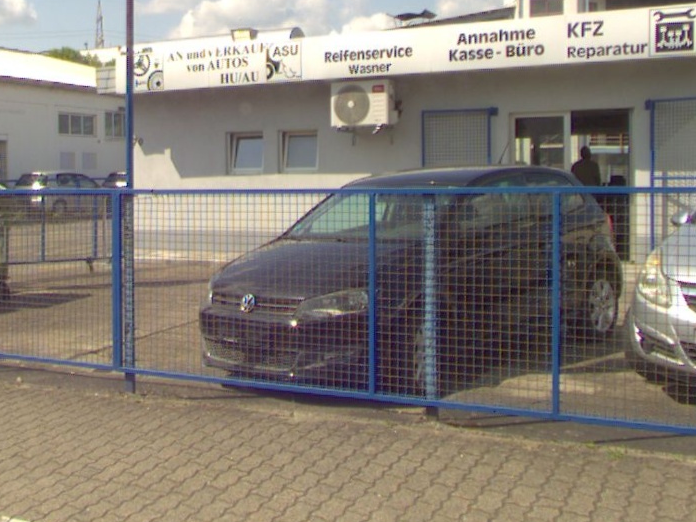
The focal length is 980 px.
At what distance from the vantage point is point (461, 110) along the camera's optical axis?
1483 cm

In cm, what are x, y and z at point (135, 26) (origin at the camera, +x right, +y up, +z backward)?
(-135, 144, -610)

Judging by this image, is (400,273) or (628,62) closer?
(400,273)

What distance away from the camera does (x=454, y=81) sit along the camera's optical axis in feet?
48.8

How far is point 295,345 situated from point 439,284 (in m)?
0.91

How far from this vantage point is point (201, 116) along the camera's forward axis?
646 inches

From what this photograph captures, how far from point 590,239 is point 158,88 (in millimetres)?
11855

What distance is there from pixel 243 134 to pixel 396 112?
294cm

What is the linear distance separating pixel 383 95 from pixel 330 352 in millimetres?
8995

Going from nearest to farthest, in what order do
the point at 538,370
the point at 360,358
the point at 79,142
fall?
the point at 360,358 < the point at 538,370 < the point at 79,142

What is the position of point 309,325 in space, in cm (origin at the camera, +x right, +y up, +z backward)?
(-25, -36, -593)

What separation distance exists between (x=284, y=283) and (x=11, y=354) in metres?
3.24

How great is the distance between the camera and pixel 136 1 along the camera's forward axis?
6070 millimetres

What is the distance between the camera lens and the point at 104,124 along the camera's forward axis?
120 ft

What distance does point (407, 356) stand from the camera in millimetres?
6255

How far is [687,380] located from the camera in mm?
6110

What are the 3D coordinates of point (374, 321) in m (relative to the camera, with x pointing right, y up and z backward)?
(0.13, -0.31, -5.57)

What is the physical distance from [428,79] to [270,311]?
30.5 ft

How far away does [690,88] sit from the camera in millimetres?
13836

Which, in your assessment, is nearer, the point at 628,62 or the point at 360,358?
the point at 360,358

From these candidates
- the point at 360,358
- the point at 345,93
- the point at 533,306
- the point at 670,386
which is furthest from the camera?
the point at 345,93

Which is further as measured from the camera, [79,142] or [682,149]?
[79,142]

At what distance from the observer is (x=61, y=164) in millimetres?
34102
